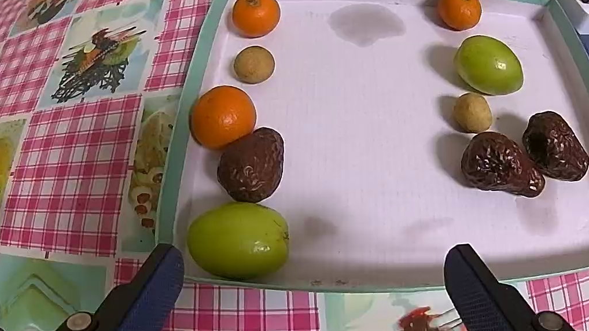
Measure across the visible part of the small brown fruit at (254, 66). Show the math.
True span ≈ 2.6 cm
Endpoints: (239, 51), (267, 79)
Span in the image = √((267 − 239)² + (79 − 51)²) = 40 px
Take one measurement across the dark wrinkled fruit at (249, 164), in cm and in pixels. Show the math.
True span ≈ 3.5 cm
Endpoints: (218, 163), (283, 166)
Span in the image = √((283 − 218)² + (166 − 163)²) = 65 px
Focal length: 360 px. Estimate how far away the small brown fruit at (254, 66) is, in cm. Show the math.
Distance = focal length × true span ÷ span in the image = 360 × 2.6 ÷ 40 = 23.4 cm
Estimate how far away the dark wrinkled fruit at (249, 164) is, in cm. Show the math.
Distance = focal length × true span ÷ span in the image = 360 × 3.5 ÷ 65 = 19.4 cm
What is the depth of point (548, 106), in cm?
22.2
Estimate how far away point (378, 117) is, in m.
0.22
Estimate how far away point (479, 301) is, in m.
0.08
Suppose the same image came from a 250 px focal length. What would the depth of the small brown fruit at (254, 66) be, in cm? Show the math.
Distance = focal length × true span ÷ span in the image = 250 × 2.6 ÷ 40 = 16.2 cm
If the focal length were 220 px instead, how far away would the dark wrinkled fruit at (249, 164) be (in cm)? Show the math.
Distance = focal length × true span ÷ span in the image = 220 × 3.5 ÷ 65 = 11.8 cm
